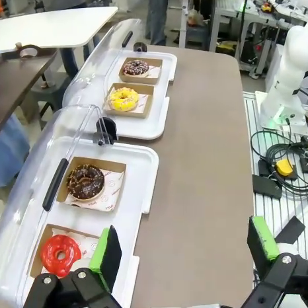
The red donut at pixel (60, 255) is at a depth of 0.452 m.
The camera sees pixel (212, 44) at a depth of 2.079 m.
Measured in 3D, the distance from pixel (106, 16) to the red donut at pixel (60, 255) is 1.360 m.
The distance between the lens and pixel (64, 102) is 0.528 m.
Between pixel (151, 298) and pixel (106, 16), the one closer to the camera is pixel (151, 298).
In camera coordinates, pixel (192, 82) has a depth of 0.824 m.
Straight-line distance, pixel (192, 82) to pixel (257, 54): 1.969 m.
